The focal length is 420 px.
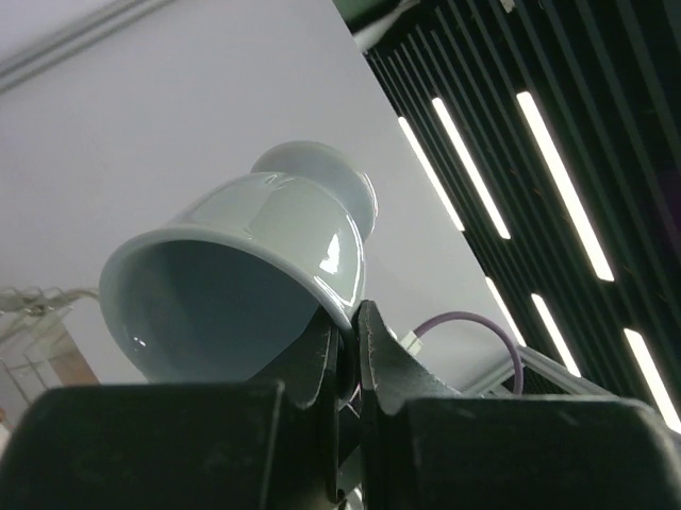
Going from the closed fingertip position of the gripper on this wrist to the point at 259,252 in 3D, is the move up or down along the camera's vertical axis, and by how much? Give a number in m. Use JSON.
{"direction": "up", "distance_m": 0.020}

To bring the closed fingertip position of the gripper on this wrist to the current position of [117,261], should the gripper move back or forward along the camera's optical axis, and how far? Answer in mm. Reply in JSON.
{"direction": "back", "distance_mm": 24}

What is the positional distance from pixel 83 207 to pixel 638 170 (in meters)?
2.117

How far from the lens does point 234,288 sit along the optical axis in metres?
0.167

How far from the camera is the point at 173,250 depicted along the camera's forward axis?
14.8cm

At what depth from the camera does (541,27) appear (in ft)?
5.953

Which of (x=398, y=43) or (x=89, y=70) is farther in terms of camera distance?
(x=398, y=43)

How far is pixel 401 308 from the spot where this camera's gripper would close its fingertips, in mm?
770

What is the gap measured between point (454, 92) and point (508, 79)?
22.59 inches

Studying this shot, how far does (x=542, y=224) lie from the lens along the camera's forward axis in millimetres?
2674

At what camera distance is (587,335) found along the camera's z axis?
9.537 ft

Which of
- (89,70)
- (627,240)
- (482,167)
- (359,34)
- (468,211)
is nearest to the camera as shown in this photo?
(89,70)

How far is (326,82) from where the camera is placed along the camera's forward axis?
32.08 inches

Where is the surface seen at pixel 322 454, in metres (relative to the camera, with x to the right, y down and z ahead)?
(-0.003, 0.026, 0.054)

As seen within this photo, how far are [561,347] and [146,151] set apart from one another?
3356 millimetres

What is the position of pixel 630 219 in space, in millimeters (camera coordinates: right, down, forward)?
(1429, -182, 2067)

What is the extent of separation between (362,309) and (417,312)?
2.644ft

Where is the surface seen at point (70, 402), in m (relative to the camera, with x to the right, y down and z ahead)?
(-0.023, 0.012, 0.034)

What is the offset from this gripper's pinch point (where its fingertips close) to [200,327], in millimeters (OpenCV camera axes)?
(-57, 9, 10)

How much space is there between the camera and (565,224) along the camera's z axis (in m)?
2.467

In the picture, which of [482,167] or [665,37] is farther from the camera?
[482,167]

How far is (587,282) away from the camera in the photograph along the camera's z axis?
2.572 metres

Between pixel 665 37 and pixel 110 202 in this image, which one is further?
pixel 665 37

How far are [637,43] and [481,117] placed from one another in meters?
1.164

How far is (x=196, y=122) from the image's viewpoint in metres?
0.779

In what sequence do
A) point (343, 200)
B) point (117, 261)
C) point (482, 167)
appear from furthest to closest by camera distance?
point (482, 167) > point (343, 200) > point (117, 261)

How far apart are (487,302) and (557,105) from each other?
158.1 centimetres
